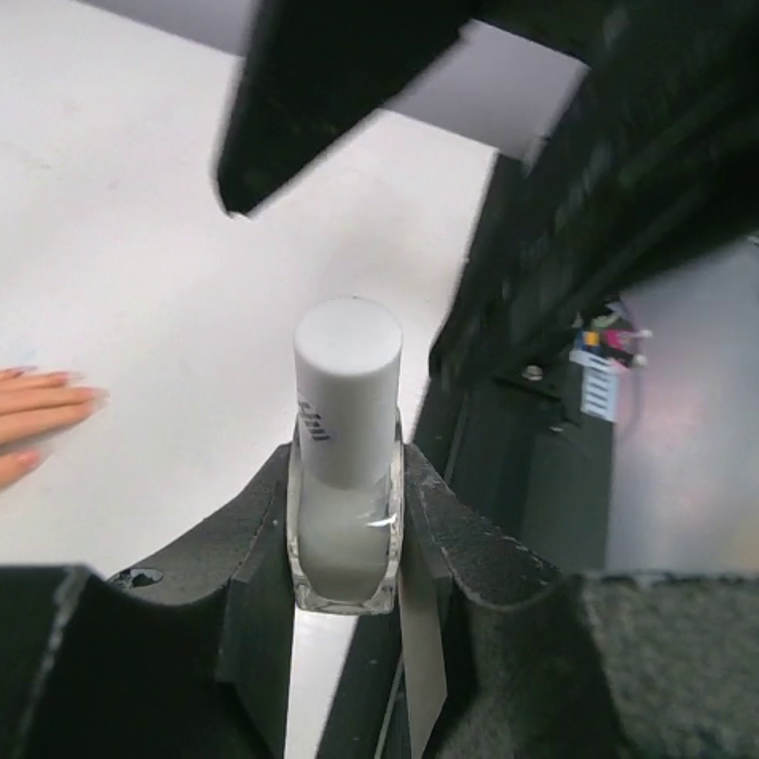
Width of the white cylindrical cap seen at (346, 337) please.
1.5 cm
